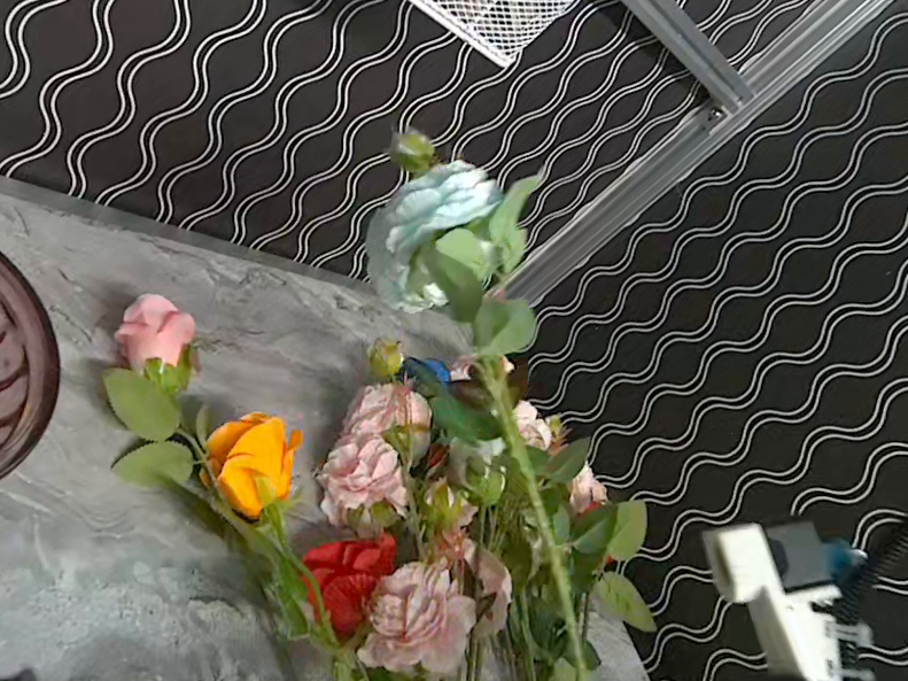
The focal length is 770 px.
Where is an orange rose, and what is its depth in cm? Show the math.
Location: (253, 445)
Endpoints: (230, 421), (285, 496)
Apparent span = √((285 − 230)² + (496 − 421)²) = 93 px
True span ≈ 6.0 cm
Distance from the camera = focal length × true span / apparent span = 770 × 6.0 / 93 = 49.7 cm
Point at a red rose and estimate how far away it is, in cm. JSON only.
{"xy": [352, 564], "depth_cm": 52.8}
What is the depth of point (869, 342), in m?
0.76
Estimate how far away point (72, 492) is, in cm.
45.9
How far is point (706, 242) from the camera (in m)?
0.90
